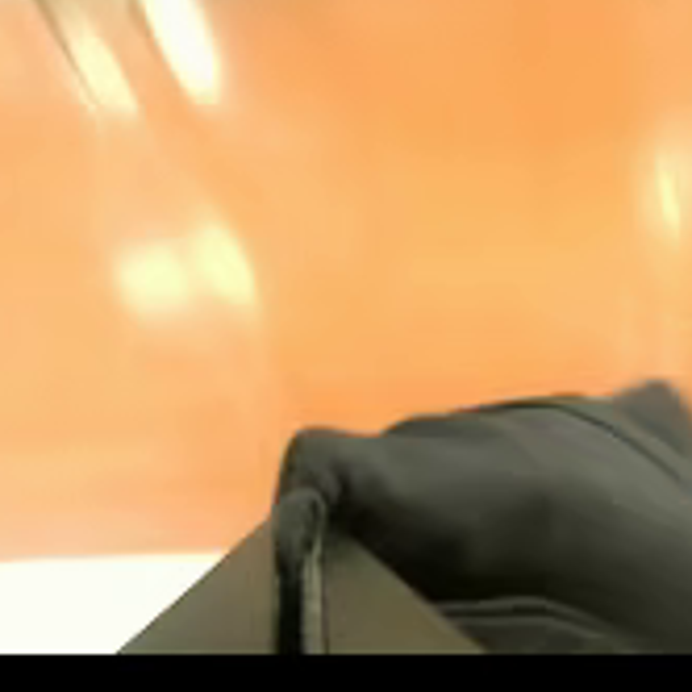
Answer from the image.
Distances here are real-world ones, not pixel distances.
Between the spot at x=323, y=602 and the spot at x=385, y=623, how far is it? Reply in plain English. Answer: About 1.9 centimeters apart.
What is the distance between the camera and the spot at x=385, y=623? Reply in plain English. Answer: Close to 14.1 centimeters.
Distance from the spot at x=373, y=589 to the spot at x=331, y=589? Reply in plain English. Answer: Approximately 0.7 centimeters.
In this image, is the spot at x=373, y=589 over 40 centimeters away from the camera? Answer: no
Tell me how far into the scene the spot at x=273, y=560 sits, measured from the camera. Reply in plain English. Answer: Roughly 16.9 centimeters.
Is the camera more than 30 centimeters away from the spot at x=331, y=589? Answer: no
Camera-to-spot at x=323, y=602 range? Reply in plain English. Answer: Estimated at 15.8 centimeters.
